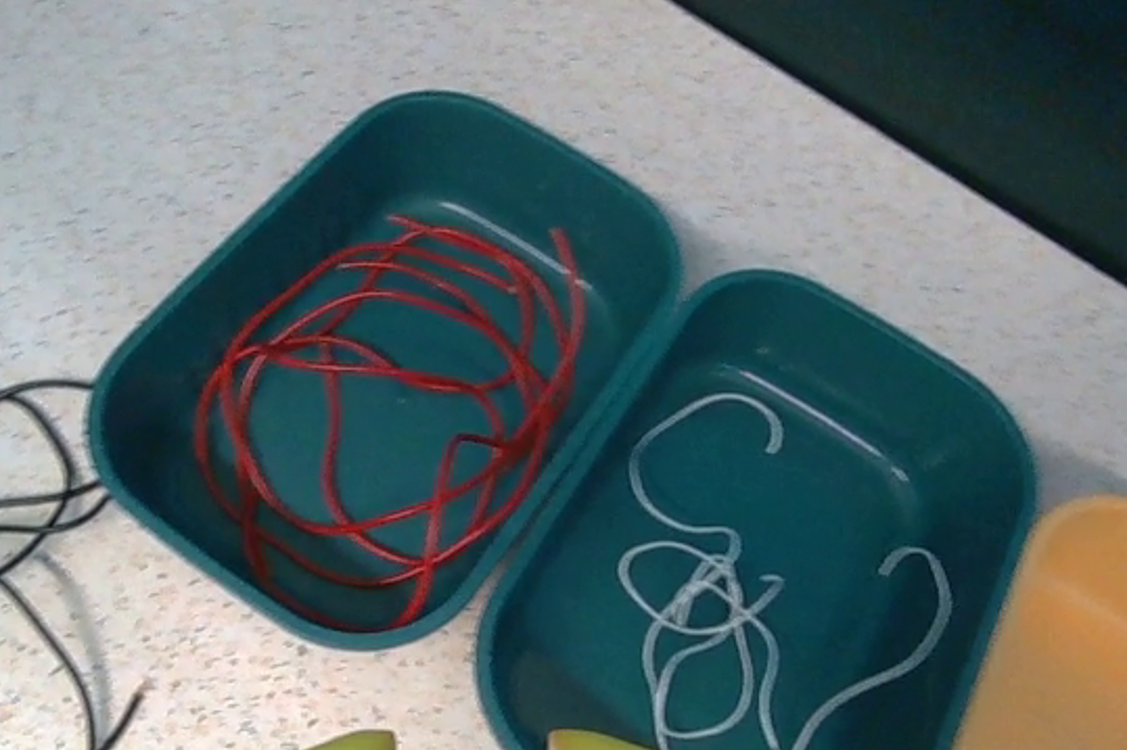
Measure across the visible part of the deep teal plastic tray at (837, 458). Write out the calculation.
Real span ≈ 16.9 cm
Edges: (558, 489), (985, 647)
Span in pixels = sqrt((985 - 558)^2 + (647 - 489)^2) = 455 px
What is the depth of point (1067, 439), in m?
0.419
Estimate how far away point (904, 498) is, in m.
0.386
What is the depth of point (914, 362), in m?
0.352
